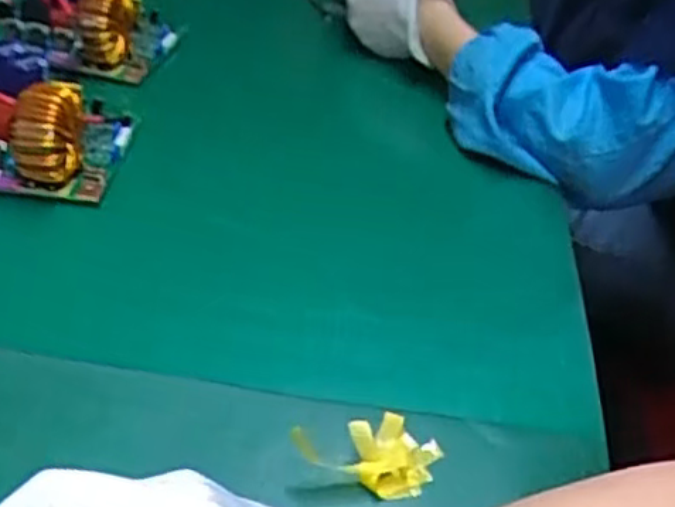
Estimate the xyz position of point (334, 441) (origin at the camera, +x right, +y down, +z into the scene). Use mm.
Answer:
(-2, 93, 435)

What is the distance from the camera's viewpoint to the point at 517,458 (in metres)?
0.442

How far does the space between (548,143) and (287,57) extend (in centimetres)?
24.1

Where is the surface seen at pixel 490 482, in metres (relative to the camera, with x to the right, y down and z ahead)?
(0.075, 0.112, 0.431)

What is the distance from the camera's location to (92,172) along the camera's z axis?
60.1 cm

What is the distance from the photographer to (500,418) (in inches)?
18.43

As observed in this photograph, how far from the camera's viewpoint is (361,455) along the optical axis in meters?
0.429

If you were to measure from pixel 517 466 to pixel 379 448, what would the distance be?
69mm

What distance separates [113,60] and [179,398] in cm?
38.3

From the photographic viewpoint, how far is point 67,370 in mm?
458

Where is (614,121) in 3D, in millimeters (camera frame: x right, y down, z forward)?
(196, -94, 625)

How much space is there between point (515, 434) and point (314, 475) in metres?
0.110

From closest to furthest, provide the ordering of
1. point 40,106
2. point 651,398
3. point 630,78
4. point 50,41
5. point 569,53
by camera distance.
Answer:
point 40,106, point 630,78, point 50,41, point 651,398, point 569,53

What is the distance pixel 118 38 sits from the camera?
71.6cm

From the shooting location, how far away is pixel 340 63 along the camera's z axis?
0.790 m

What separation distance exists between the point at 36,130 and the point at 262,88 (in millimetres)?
267

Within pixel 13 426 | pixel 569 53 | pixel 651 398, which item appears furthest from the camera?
pixel 569 53

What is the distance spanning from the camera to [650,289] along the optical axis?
0.877 metres

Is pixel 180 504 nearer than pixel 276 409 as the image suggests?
Yes

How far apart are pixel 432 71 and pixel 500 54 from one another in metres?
0.084

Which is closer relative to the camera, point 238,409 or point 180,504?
point 180,504

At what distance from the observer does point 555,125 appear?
0.647m

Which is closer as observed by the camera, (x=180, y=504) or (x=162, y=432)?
(x=180, y=504)
